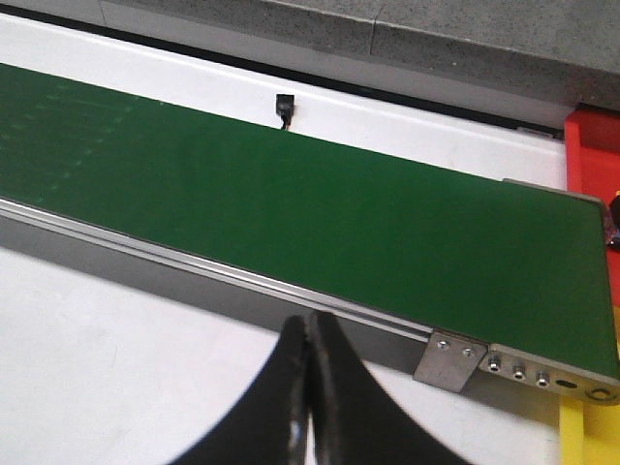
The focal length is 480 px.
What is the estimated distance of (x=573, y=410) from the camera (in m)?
0.301

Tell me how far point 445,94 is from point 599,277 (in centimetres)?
29.1

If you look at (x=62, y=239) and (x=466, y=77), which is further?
(x=466, y=77)

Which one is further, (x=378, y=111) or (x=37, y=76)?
(x=378, y=111)

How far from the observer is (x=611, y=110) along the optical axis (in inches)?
19.26

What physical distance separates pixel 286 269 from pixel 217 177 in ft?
0.338

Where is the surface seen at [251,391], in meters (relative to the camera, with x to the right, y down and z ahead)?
(-0.009, 0.028, 0.080)

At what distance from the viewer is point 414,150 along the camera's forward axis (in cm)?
51.0

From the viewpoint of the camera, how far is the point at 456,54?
488mm

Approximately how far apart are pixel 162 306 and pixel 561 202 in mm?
320

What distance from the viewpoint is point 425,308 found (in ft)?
0.997

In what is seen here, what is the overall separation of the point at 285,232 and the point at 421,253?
9.7 centimetres

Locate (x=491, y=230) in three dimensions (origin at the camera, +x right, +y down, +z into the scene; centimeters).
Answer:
(13.4, 0.6, 34.9)

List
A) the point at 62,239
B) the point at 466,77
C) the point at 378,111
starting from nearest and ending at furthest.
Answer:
the point at 62,239
the point at 466,77
the point at 378,111

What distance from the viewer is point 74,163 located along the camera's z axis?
14.95 inches

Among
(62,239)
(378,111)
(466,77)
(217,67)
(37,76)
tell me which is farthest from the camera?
(217,67)

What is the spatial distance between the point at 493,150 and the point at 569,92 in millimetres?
88

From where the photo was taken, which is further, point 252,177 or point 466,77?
point 466,77

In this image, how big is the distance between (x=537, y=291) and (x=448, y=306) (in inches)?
2.47

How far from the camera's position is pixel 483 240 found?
1.122 feet

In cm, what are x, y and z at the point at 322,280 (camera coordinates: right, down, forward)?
(1.0, 3.9, 31.5)

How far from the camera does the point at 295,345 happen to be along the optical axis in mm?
95

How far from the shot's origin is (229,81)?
0.582 m
